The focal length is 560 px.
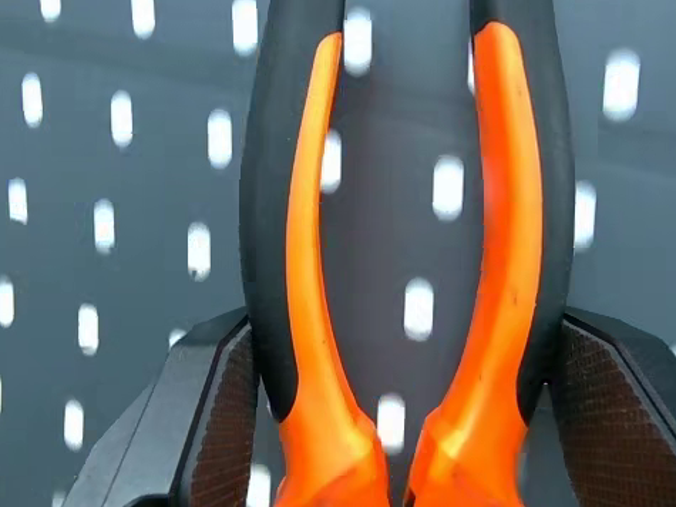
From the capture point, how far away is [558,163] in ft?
0.273

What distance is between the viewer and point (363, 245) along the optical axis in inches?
4.29

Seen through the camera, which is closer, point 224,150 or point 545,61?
point 545,61

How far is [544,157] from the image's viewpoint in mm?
83

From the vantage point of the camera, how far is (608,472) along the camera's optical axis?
2.88 inches

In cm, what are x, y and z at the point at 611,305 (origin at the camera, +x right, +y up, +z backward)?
(5.1, -1.0, -10.3)

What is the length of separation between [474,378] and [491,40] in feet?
0.170

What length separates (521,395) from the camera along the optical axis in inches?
3.31

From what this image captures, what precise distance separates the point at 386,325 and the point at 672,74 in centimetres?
6.9

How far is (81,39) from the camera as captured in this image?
12.0 centimetres

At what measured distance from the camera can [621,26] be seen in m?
0.101

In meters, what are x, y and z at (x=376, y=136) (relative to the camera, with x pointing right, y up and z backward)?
(0.007, 0.023, -0.108)

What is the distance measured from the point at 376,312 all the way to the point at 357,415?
0.026 meters

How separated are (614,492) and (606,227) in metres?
0.049

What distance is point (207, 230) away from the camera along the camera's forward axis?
0.114 m

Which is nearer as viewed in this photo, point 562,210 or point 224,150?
point 562,210

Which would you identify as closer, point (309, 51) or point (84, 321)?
point (309, 51)

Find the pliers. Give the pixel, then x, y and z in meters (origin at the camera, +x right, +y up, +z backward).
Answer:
(501, 257), at (0.025, -0.001, -0.085)
